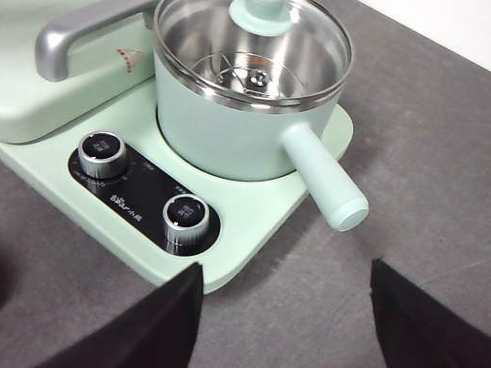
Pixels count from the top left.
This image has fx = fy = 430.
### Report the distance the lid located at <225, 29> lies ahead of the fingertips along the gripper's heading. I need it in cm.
28.9 centimetres

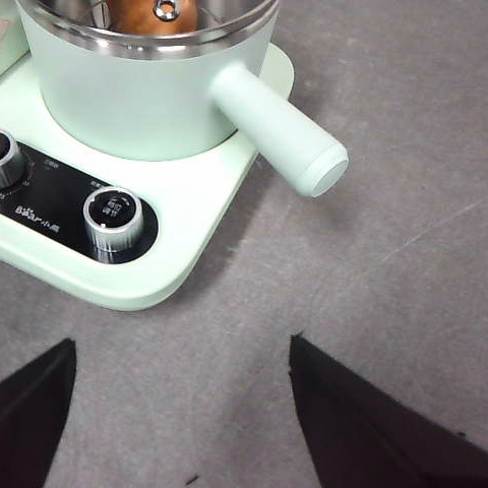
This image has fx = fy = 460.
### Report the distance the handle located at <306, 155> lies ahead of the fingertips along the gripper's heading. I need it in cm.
12.4 centimetres

